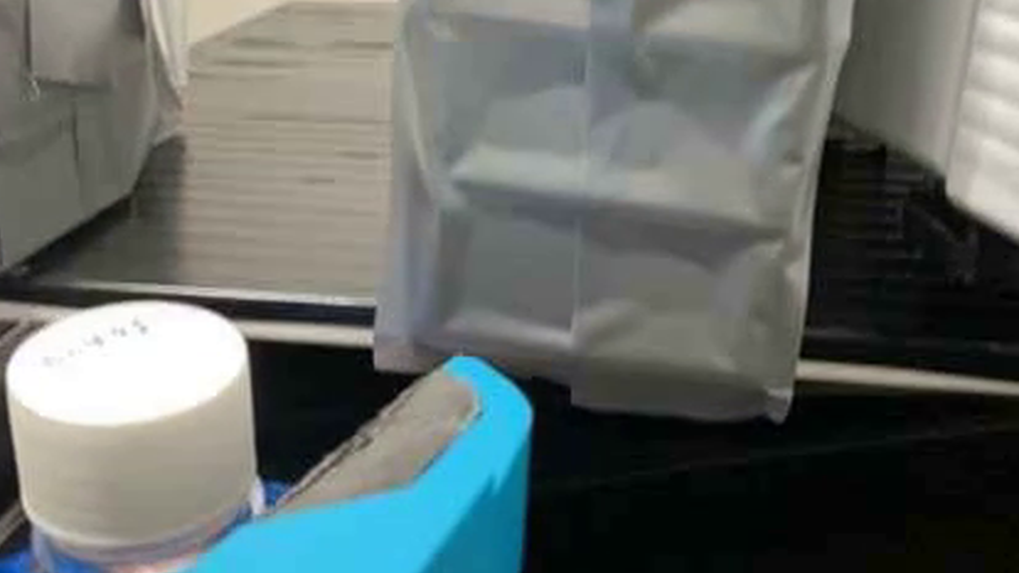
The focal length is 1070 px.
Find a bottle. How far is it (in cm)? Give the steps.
Pixel: (131, 424)
Endpoints: (16, 462), (255, 435)
Apparent size = sqrt((255 - 16)**2 + (462 - 435)**2) = 241 px
Actual size ~ 3.8 cm
Depth = focal length * actual size / apparent size = 1070 * 3.8 / 241 = 16.9 cm
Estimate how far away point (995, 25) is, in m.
0.20
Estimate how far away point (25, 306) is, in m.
0.29
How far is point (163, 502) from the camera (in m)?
0.17
